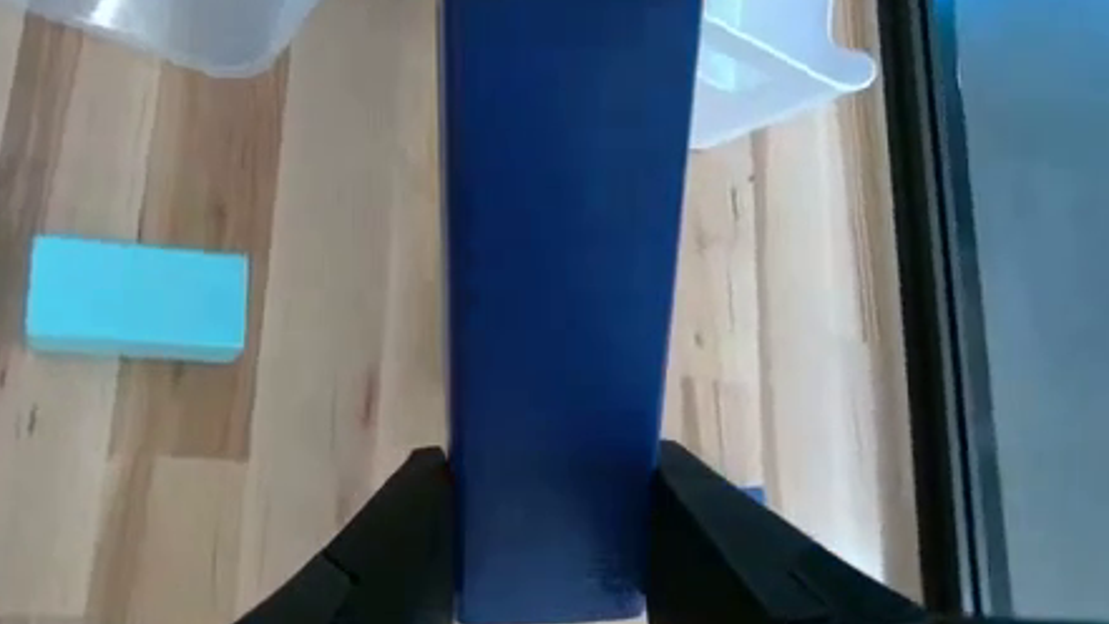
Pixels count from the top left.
(1) Is the 1.8 inches opening of the gripper too small for the teal block at pixel (129,300)?
1. Yes
2. No
Solution: 2.
(2) Is it left or right that the teal block at pixel (129,300) needs to move in order to be horizontally centred in the image?
1. right
2. left
Solution: 1.
